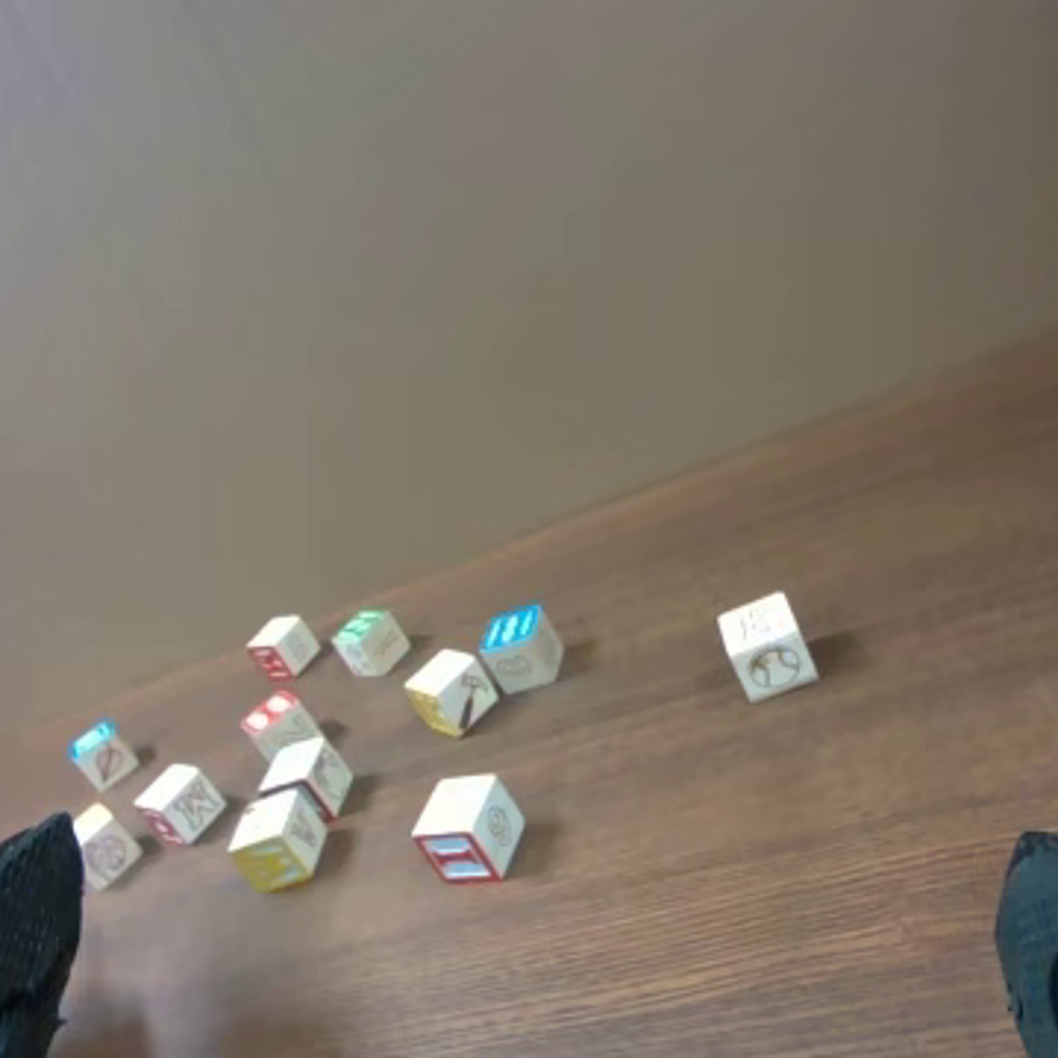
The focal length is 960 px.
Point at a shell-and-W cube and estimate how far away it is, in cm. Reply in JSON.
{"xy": [448, 689], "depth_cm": 47.1}
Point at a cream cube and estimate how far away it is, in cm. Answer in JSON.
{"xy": [468, 833], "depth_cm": 36.5}
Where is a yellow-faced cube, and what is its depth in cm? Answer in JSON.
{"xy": [277, 839], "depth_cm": 42.4}
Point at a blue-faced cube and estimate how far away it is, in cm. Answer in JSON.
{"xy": [521, 648], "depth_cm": 47.4}
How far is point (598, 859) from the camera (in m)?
0.362
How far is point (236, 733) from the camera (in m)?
0.603
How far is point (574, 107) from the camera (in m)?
0.540
